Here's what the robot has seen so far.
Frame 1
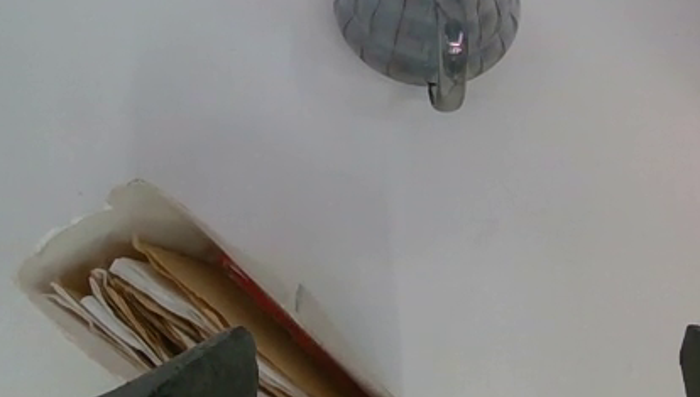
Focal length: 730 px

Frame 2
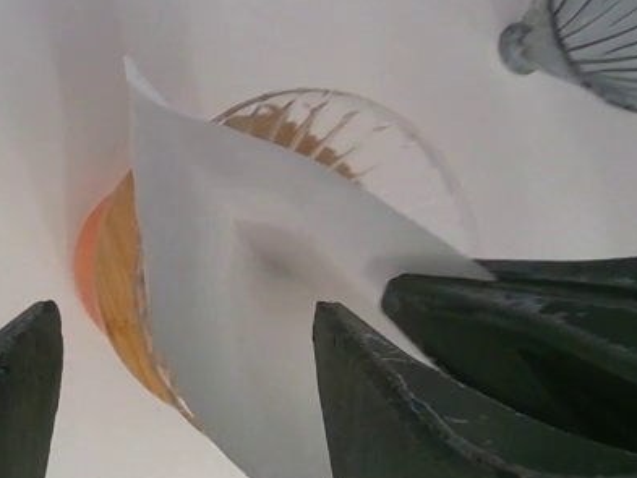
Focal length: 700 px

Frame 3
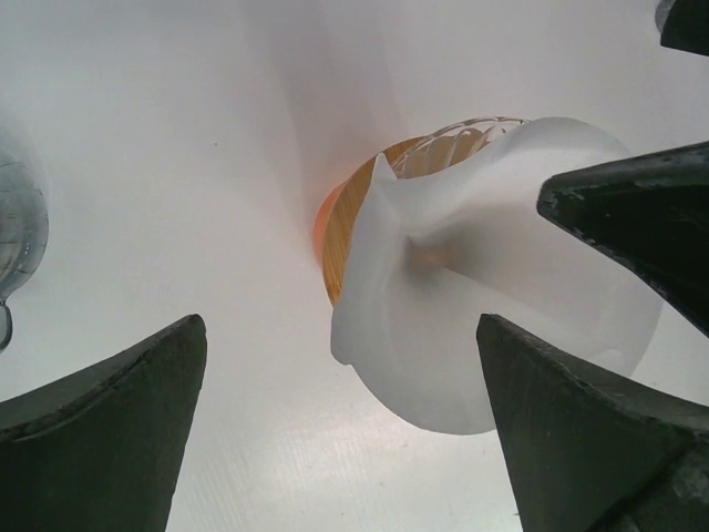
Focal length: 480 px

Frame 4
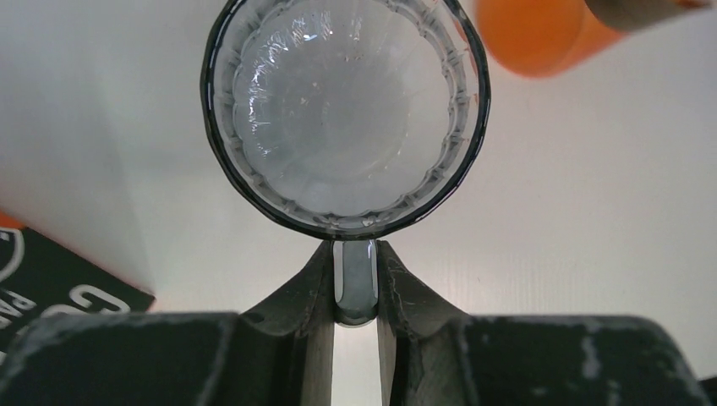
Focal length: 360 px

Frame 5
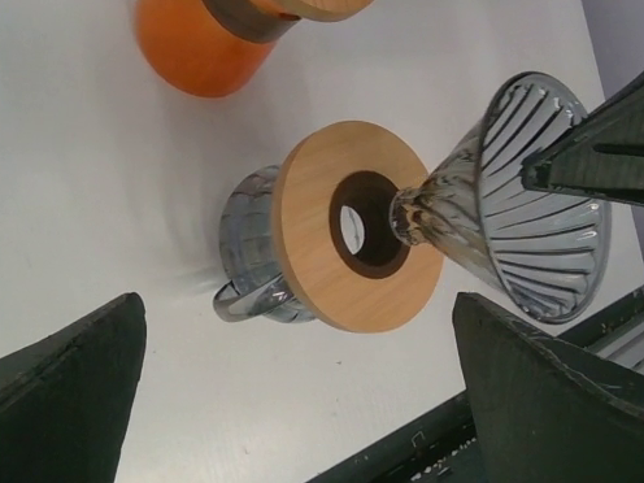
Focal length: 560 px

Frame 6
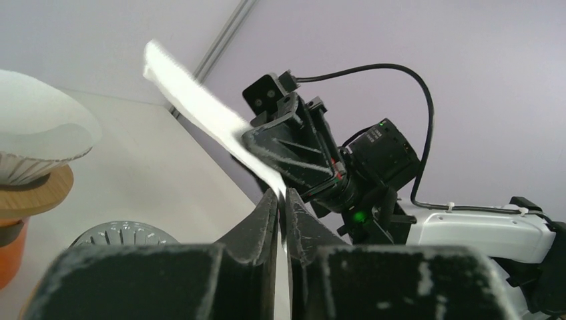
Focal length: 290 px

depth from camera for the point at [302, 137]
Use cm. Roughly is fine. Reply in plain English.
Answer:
The point at [302, 137] sits about 25 centimeters away.
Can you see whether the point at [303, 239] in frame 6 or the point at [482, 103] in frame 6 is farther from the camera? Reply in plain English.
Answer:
The point at [482, 103] in frame 6, it's more distant.
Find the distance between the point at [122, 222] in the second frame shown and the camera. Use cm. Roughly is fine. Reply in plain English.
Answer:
About 21 centimeters from the camera.
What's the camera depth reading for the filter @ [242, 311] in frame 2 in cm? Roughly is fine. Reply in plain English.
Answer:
That's 16 centimeters.
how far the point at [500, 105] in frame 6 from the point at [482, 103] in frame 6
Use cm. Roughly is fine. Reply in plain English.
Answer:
They're about 4 centimeters apart.
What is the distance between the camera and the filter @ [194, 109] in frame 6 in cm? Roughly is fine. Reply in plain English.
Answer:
The filter @ [194, 109] in frame 6 sits about 17 centimeters away.
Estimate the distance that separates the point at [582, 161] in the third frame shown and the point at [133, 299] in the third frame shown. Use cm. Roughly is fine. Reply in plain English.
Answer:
I'd say 29 centimeters.
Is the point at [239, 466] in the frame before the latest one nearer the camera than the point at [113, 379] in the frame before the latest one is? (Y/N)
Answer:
N.
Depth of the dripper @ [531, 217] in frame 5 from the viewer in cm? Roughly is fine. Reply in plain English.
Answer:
Approximately 28 centimeters.
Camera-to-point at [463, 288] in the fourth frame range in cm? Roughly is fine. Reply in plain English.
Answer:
That's 27 centimeters.
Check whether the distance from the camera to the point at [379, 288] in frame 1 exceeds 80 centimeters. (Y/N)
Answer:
N.
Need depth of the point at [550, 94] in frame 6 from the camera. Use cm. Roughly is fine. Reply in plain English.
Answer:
Estimated at 61 centimeters.
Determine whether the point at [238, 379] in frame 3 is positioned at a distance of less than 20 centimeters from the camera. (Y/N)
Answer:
N.
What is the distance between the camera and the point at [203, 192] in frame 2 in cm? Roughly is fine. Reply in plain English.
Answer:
It's 15 centimeters away.
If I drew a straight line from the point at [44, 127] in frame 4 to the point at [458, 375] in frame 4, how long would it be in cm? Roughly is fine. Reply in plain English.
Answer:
Looks like 25 centimeters.
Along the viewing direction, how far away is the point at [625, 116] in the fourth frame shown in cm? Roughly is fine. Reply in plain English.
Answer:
Approximately 28 centimeters.
